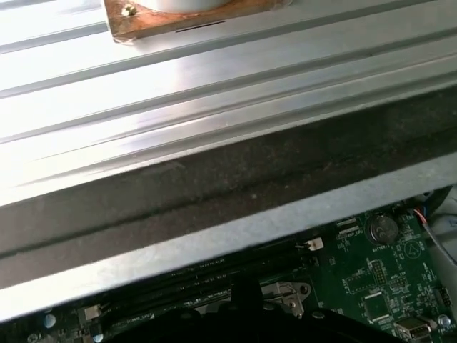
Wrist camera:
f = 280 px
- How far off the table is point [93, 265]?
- Point [93, 265] is 169 millimetres above the table.
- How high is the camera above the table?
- The lens's height over the table is 219 millimetres.
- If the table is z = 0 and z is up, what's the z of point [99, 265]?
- Measured up from the table, point [99, 265] is at 169 millimetres.
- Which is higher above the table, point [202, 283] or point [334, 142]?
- The one that's higher is point [334, 142].
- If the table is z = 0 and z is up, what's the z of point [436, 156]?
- Measured up from the table, point [436, 156] is at 169 millimetres.
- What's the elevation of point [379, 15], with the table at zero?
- Point [379, 15] is 0 millimetres above the table.
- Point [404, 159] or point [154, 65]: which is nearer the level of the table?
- Of point [404, 159] and point [154, 65], point [154, 65] is lower.
